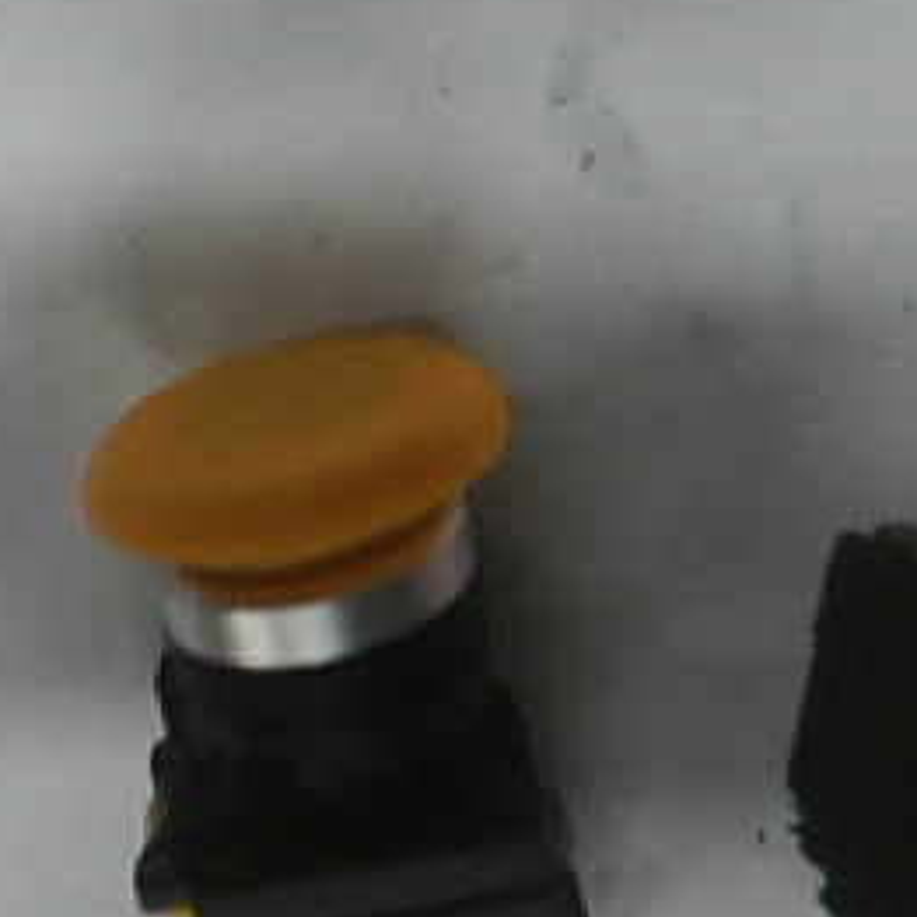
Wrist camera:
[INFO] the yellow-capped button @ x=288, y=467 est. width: 0.038 m
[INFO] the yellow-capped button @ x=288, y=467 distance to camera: 0.143 m
